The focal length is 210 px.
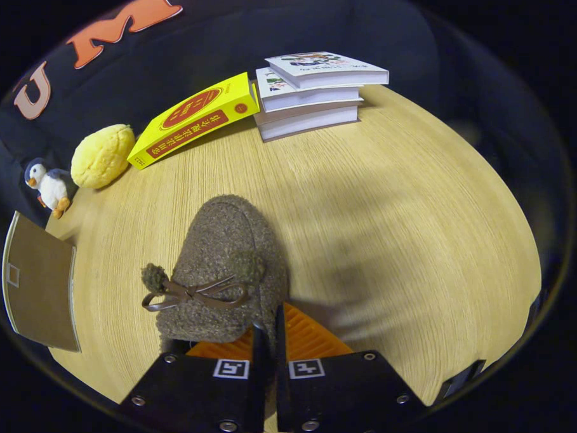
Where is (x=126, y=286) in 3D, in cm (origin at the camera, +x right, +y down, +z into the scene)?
(-20.6, 10.3, 19.4)

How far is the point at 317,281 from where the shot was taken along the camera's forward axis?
0.174m

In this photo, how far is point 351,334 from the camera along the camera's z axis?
0.143 meters

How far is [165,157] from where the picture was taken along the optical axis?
32.1 cm

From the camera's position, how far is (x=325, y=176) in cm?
23.1

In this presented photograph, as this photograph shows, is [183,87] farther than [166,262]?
Yes

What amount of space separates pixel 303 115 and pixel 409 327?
0.319m

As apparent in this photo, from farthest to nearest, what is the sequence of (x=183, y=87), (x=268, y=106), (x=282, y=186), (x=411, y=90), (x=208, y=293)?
(x=183, y=87), (x=411, y=90), (x=268, y=106), (x=282, y=186), (x=208, y=293)

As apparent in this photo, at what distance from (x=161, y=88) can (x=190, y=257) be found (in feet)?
1.876

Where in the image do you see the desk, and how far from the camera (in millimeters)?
(398, 226), 186 millimeters

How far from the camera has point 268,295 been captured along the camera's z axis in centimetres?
12.1

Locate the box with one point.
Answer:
(39, 282)

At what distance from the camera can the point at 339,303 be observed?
16.0 cm

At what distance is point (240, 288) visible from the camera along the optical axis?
11.6 cm

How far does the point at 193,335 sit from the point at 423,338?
0.605 ft

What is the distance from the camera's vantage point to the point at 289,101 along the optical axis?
25.9 centimetres

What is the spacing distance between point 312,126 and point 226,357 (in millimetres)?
319

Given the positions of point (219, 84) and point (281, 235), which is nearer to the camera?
point (281, 235)

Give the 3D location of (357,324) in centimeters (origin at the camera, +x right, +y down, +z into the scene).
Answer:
(6.0, 10.3, 14.7)
